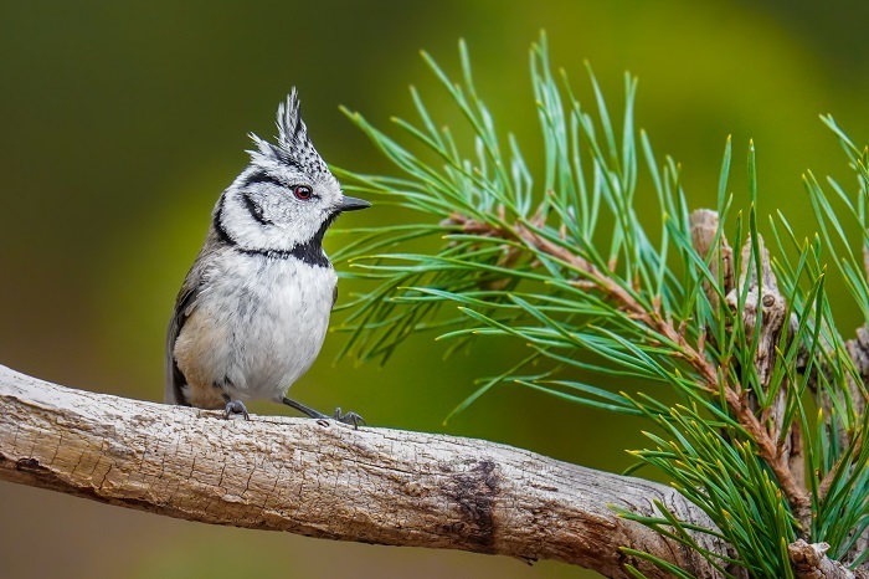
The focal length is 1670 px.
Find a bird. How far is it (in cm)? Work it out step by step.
Location: (261, 281)
Edge pixels: (224, 415), (293, 87)
Size in the image = sqrt((293 - 224)**2 + (415 - 87)**2) = 335 px
Actual size ~ 10.2 cm
Depth = focal length * actual size / size in the image = 1670 * 10.2 / 335 = 50.8 cm
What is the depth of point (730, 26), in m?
0.577
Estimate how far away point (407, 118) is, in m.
0.599
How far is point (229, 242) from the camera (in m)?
0.518
